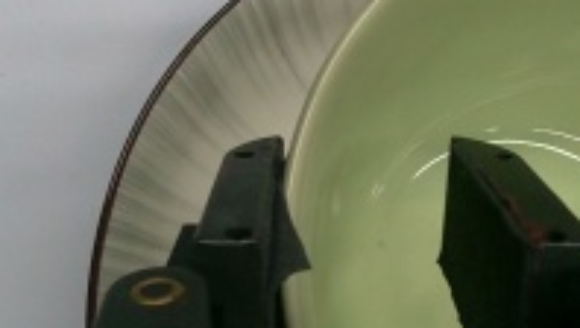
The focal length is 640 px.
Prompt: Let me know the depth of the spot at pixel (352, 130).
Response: 102 mm

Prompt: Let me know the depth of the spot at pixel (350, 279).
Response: 123 mm

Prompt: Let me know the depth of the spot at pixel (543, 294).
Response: 72 mm

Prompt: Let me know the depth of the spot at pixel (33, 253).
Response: 148 mm

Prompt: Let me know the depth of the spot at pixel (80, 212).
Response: 152 mm

